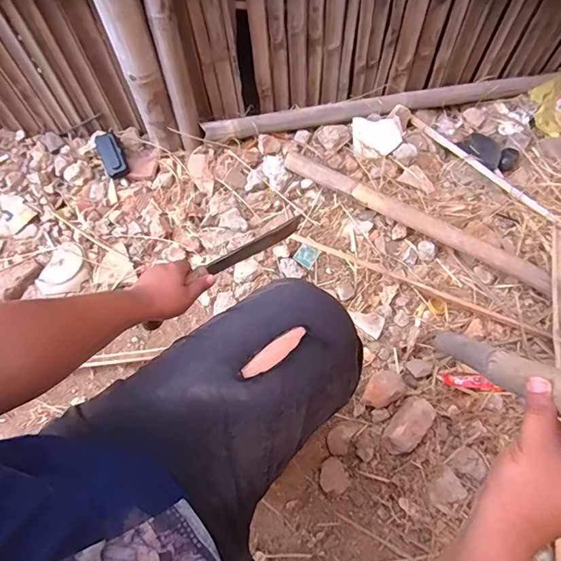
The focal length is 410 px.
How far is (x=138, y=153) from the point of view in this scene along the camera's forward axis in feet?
3.438

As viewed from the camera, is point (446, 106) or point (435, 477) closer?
point (435, 477)

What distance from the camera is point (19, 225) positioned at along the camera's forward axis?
96.4 cm

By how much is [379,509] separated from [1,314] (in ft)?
2.256

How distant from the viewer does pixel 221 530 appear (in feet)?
1.385

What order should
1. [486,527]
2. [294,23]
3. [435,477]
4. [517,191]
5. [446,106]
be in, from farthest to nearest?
1. [446,106]
2. [517,191]
3. [294,23]
4. [435,477]
5. [486,527]

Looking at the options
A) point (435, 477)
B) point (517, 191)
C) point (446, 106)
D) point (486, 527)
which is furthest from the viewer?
point (446, 106)

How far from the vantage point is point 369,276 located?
3.028ft

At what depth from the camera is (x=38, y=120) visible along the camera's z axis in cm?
107.0

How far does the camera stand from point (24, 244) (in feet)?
3.110

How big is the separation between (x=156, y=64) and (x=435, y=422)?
905mm

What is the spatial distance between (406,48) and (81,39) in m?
0.735

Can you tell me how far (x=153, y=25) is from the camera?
0.782 meters

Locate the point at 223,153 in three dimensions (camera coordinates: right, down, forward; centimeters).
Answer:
(-14.1, -31.6, 102.6)

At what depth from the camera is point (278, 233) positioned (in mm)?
758

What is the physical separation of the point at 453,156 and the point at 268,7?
22.16 inches

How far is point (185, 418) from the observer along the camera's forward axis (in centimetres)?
41.5

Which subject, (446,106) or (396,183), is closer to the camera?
(396,183)

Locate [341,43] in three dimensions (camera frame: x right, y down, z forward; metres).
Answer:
(0.139, -0.542, 0.944)

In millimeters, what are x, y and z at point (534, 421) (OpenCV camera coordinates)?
(207, 115, 337)

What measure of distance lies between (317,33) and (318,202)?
368 millimetres

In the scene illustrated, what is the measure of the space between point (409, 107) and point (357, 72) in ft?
0.588
